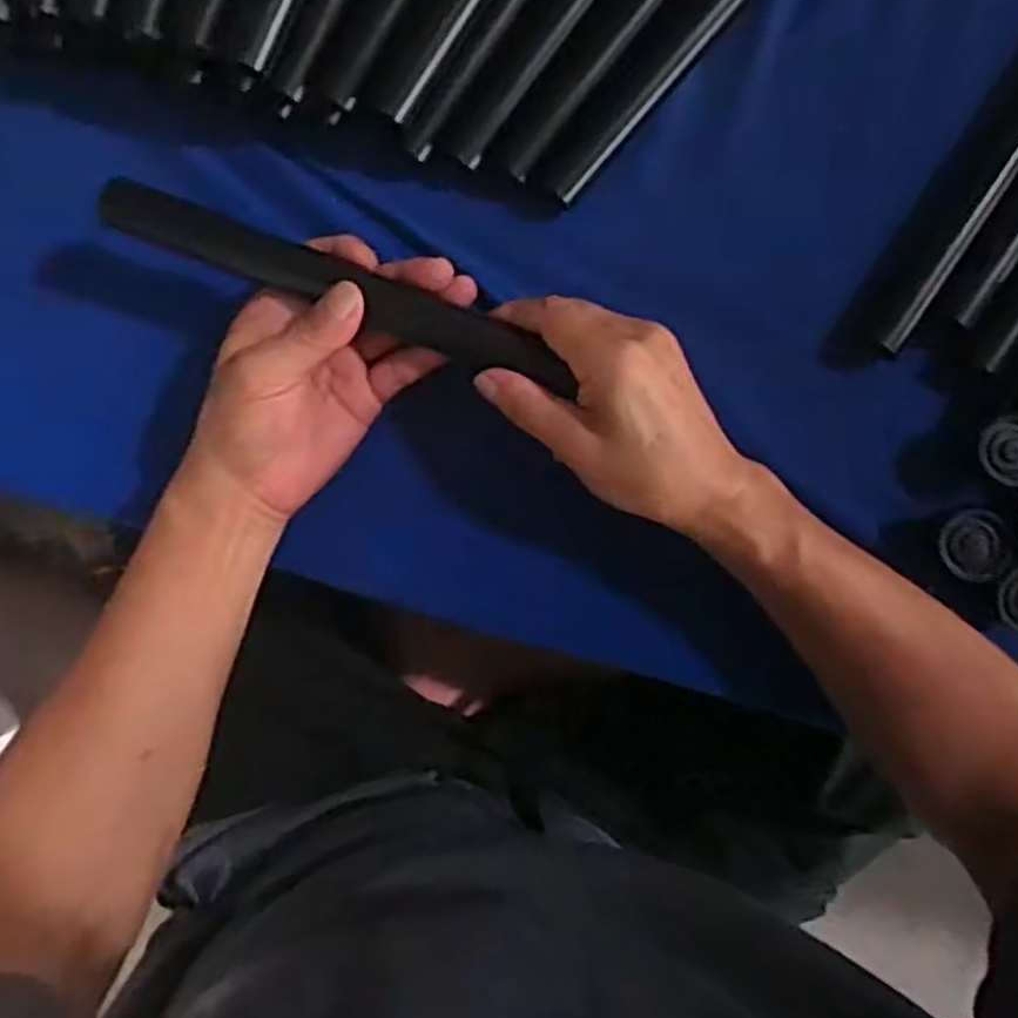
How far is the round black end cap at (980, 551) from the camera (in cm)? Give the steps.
Edge pixels: (937, 547), (1012, 547)
True size ~ 3.8 cm
Apparent size = 1012 - 937 = 75 px
Focal length ~ 840 px
Distance = focal length * true size / apparent size = 840 * 3.8 / 75 = 42.6 cm
